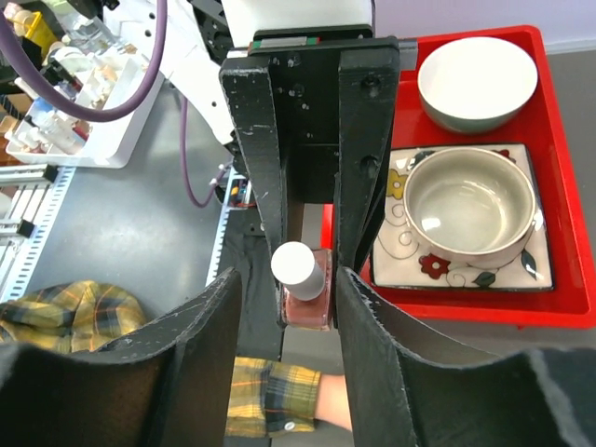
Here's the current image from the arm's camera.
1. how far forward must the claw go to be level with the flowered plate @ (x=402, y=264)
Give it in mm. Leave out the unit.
182
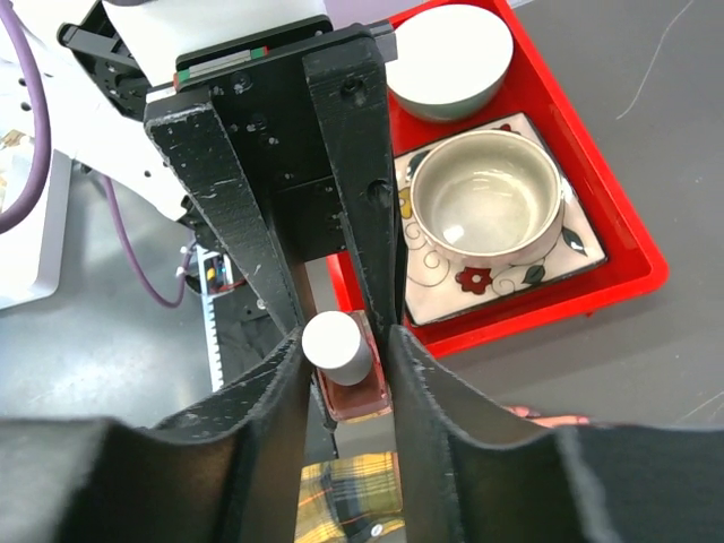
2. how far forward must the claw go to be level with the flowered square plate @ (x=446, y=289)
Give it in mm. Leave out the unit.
209
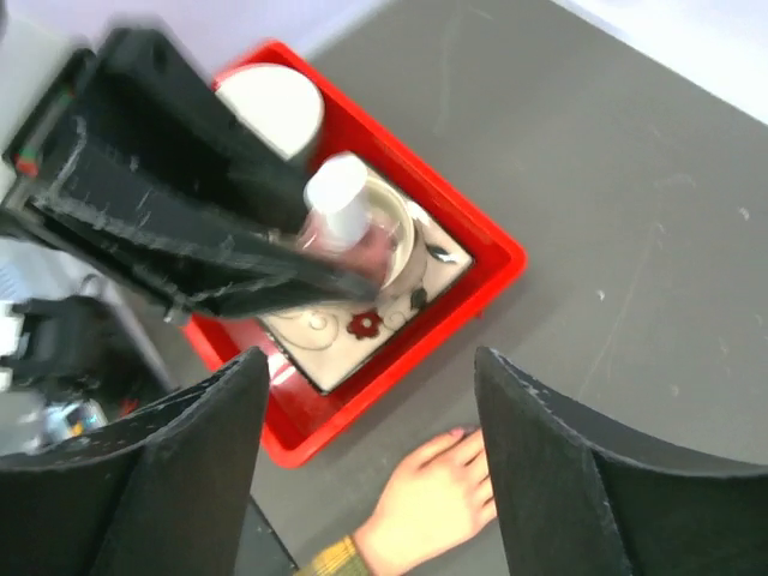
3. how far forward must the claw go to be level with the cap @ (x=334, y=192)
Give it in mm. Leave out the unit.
40
